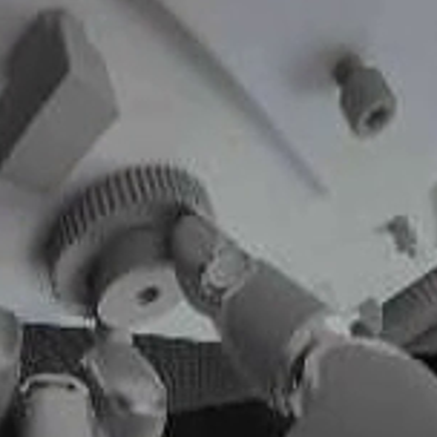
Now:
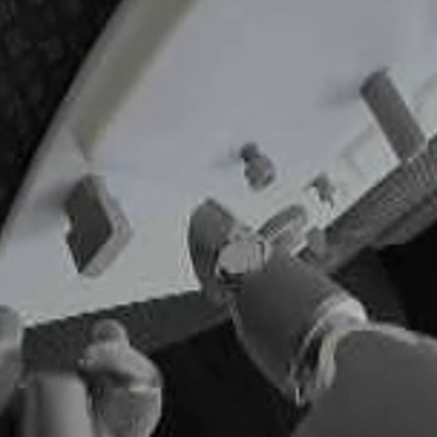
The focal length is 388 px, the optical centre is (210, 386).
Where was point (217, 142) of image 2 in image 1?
[301, 13]
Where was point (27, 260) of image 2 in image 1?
out of view
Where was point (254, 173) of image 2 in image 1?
[358, 95]
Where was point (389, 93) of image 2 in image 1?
out of view
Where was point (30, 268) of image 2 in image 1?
out of view
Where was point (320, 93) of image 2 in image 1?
out of view
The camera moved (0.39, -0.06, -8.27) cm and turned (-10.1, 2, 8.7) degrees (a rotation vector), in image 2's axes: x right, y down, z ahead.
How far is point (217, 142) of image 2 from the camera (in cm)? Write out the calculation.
Match in image 1: (301, 13)
Lens distortion: too large to triangulate
Depth ~ 13.6 cm
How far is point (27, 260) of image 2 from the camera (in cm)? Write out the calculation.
Match in image 1: out of view, so can't triangulate
Depth ~ 15.1 cm
